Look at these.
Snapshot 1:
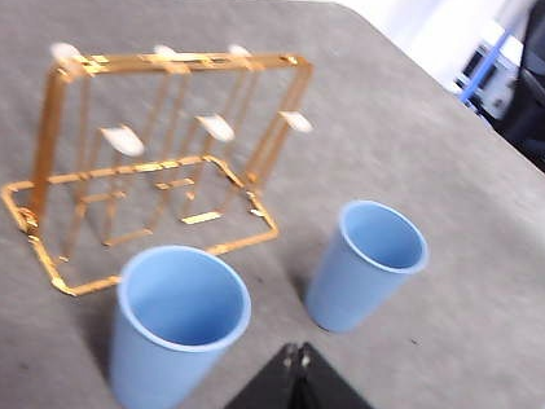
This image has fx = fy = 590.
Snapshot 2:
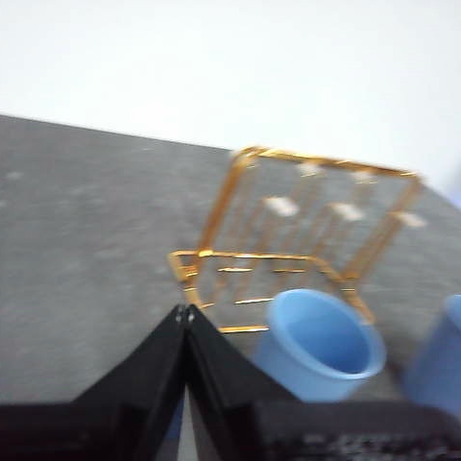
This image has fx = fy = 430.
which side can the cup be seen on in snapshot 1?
Left
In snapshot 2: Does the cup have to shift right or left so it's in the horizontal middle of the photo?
Left
